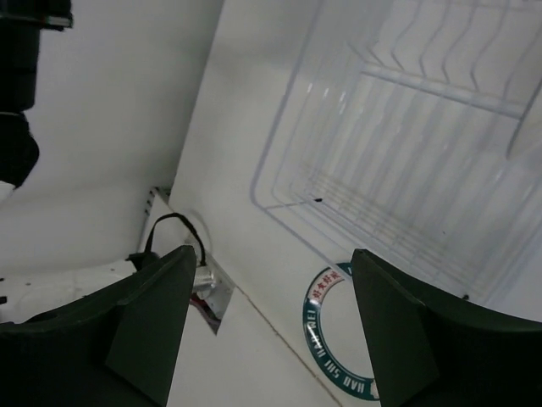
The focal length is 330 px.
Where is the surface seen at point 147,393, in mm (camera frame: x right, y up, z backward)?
(-38, -54, -96)

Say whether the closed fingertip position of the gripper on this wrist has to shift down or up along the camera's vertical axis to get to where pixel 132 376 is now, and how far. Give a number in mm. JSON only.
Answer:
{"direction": "down", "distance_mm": 22}

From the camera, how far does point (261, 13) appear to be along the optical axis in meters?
0.619

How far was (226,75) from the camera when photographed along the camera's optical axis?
0.693 m

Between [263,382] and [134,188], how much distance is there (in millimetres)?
611

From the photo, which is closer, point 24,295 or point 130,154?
point 24,295

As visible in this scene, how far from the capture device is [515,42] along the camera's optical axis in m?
0.339

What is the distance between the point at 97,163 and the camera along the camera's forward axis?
82.0 centimetres

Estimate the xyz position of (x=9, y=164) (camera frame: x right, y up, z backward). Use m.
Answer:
(-0.311, 0.051, -0.383)

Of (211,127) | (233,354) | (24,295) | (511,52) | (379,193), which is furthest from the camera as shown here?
(211,127)

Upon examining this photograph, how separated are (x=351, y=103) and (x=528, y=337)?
0.468m

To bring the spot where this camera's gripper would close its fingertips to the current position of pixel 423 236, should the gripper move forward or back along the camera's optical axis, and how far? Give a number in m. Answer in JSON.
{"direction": "forward", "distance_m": 0.252}

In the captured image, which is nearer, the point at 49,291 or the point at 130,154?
the point at 49,291

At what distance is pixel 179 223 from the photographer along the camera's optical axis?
2.653 ft

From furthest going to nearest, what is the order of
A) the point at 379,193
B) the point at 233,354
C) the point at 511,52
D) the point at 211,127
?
1. the point at 211,127
2. the point at 233,354
3. the point at 379,193
4. the point at 511,52

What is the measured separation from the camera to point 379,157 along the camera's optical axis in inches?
17.50

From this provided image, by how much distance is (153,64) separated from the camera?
0.778 metres

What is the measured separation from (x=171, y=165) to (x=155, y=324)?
0.894 meters

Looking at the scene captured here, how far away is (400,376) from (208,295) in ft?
2.159

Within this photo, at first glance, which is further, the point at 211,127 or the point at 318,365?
the point at 211,127

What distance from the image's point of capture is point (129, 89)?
0.775 metres

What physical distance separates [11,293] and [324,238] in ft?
1.508

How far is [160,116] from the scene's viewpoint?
0.850m

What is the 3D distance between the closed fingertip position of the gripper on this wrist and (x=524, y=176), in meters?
0.315

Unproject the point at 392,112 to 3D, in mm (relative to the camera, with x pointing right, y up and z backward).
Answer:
(150, 124, -433)

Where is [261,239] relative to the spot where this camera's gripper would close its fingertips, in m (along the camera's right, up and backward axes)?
(-0.026, -0.036, -0.457)

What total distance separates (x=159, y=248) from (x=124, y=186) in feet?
0.637
